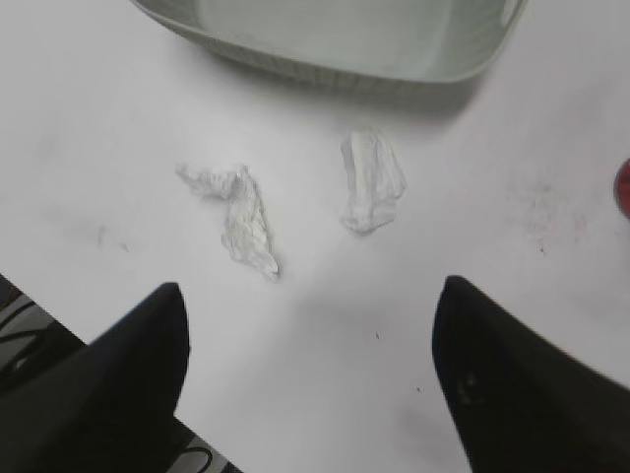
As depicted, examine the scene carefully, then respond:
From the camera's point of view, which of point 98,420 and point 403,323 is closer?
point 98,420

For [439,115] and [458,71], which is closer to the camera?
[458,71]

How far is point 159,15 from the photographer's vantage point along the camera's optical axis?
265mm

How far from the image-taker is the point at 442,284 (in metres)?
0.336

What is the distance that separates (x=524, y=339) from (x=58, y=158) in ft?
1.117

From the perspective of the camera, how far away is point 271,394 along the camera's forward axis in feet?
1.148

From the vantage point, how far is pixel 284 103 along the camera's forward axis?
330mm

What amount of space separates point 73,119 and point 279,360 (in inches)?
8.73

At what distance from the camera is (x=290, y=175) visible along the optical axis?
334mm

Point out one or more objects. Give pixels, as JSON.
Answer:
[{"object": "basket", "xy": [413, 73]}]

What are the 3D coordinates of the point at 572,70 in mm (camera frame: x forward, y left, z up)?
(318, -167, 97)

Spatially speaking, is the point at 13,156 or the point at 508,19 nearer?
the point at 508,19

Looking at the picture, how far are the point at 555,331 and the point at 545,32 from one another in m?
0.201

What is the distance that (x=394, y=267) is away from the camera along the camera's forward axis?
1.105 ft

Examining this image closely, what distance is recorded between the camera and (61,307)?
0.351 m

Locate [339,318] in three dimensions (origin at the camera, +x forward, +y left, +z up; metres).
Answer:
(0.342, -0.016, -0.071)

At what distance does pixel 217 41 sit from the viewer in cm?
26.8

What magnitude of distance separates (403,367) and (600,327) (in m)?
0.138
